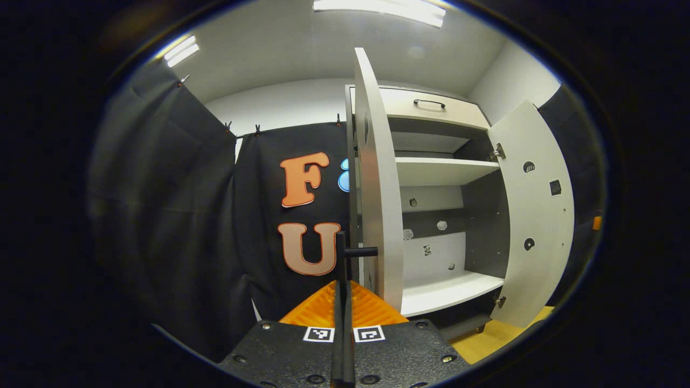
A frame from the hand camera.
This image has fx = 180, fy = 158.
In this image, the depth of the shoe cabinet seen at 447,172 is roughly 489 mm.
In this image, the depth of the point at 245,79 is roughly 1577 mm.
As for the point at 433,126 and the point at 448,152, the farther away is the point at 448,152.
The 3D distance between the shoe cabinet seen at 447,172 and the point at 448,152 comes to 308 mm.
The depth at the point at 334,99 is 1681 mm.
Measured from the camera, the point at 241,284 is 658 mm away.
